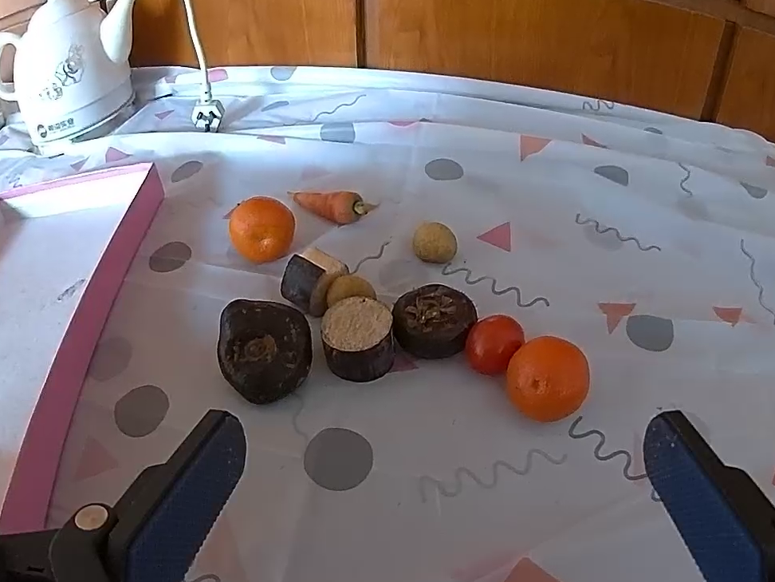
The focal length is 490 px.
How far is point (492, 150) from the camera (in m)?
0.387
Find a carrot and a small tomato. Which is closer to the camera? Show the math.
Carrot: at (329, 203), depth ≈ 32.4 cm
Small tomato: at (493, 344), depth ≈ 23.2 cm
Compare the depths: 23.2 < 32.4
Closer: small tomato
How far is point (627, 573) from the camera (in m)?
0.159
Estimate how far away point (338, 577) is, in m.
0.155
